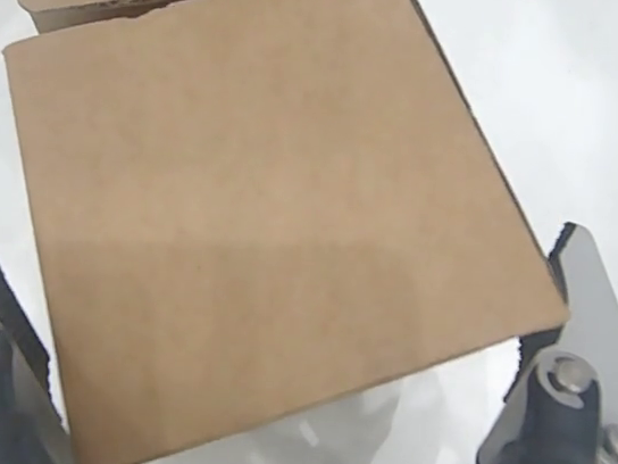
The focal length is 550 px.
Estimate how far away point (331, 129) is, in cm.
10.3
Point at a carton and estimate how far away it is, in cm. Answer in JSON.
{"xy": [258, 182], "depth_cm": 9.8}
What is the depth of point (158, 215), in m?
0.096
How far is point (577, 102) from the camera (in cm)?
19.8
